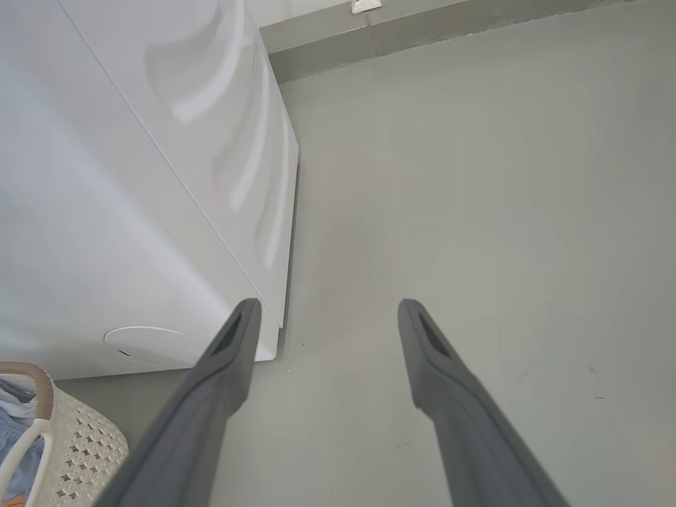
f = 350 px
Are the camera and the spot at [405, 104] separated by more than 60 inches? Yes or no?
Answer: no
Quick one: depth of the grey skirting strip near [431, 27] (inches)?
Answer: 31.2 inches
Estimate how far from the lens the washing machine near [79, 175] is. Use inches.
Answer: 6.7 inches
Tell me the distance from the camera to the basket near [72, 436]. Use inches.
Answer: 11.3 inches
What distance separates the spot at [189, 267] from the camera (inches)?
Answer: 9.4 inches
What's the spatial distance between the spot at [405, 104] and the washing machine near [79, 175] (inches)?
Answer: 24.6 inches
